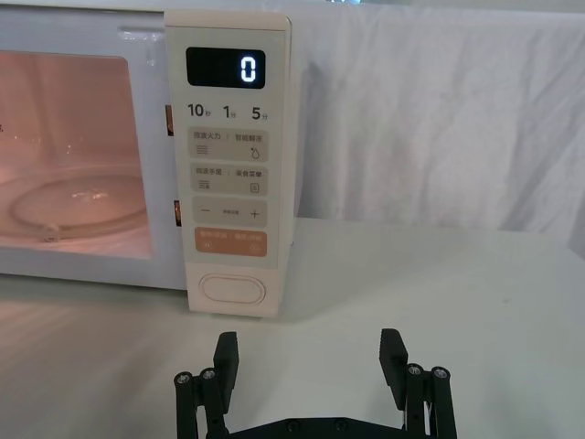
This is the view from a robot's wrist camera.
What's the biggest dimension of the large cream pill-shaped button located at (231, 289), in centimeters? Roughly 5.8 centimeters at its longest.
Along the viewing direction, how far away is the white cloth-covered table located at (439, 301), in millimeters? It's about 378 millimeters away.
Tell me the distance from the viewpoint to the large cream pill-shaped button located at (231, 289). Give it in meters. The camera is 0.308 meters from the large cream pill-shaped button located at (231, 289).
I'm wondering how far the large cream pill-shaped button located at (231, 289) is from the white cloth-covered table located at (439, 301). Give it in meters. They're about 0.219 meters apart.
